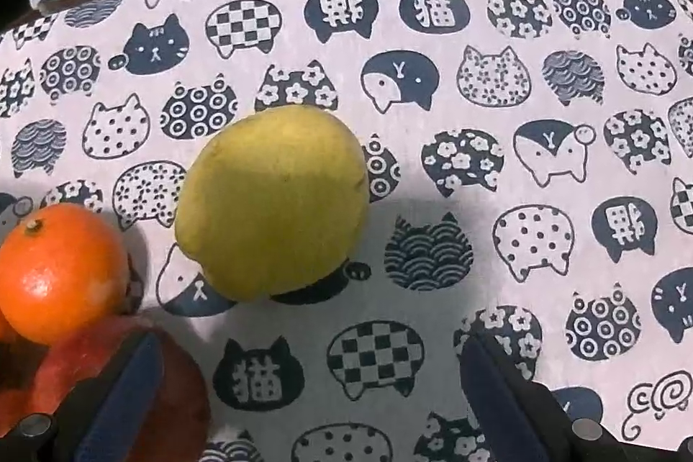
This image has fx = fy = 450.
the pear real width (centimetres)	7.7
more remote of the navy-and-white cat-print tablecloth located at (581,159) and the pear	navy-and-white cat-print tablecloth
